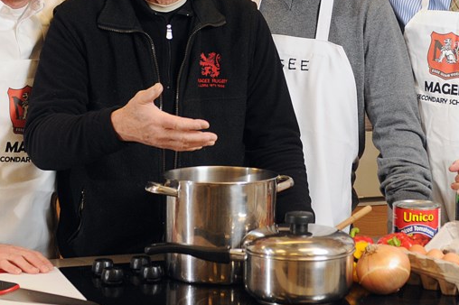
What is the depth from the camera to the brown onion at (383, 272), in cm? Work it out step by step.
Edge pixels: (355, 269), (411, 269)
Actual size across the line of sight ~ 8.5 cm
Apparent size = 411 - 355 = 56 px
Focal length ~ 900 px
Depth = focal length * actual size / apparent size = 900 * 8.5 / 56 = 136.6 cm
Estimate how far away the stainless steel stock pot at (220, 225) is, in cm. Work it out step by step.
Edge pixels: (148, 184), (294, 184)
Actual size across the line of sight ~ 22.6 cm
Apparent size = 294 - 148 = 146 px
Depth = focal length * actual size / apparent size = 900 * 22.6 / 146 = 139.3 cm
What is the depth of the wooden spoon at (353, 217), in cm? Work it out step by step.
Edge pixels: (337, 230), (371, 206)
Actual size across the line of sight ~ 6.8 cm
Apparent size = sqrt((371 - 337)**2 + (230 - 206)**2) = 42 px
Depth = focal length * actual size / apparent size = 900 * 6.8 / 42 = 145.7 cm
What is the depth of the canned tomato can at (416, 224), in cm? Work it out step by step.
Edge pixels: (392, 222), (440, 222)
Actual size across the line of sight ~ 8.6 cm
Apparent size = 440 - 392 = 48 px
Depth = focal length * actual size / apparent size = 900 * 8.6 / 48 = 161.2 cm
